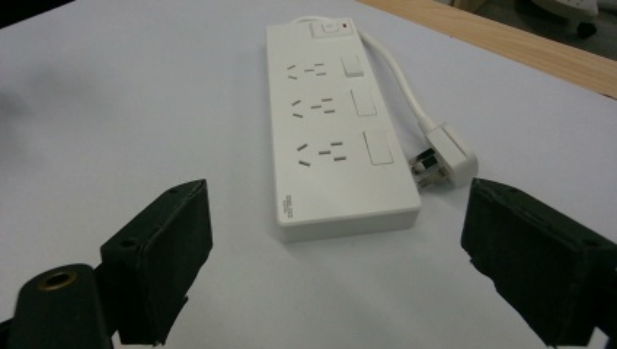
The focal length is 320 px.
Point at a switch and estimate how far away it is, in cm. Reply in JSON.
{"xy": [376, 135], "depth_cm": 21.5}
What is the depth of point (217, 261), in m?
0.20
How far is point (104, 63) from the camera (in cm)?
32.2
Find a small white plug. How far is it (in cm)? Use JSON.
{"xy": [448, 162], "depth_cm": 19.6}
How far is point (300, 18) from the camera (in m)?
0.34
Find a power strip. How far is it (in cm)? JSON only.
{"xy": [348, 194], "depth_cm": 19.1}
